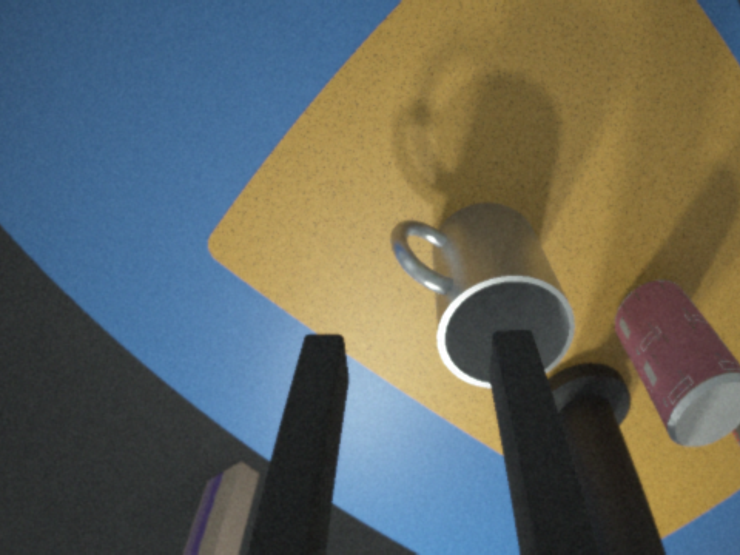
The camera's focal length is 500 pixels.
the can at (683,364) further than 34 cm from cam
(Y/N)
N
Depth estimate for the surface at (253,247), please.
Its depth is about 35.8 cm.
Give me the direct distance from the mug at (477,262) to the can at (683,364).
Just about 15.2 cm.
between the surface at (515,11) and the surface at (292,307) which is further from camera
The surface at (292,307) is the more distant one.
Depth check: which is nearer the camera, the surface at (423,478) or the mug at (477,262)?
Closer: the mug at (477,262)
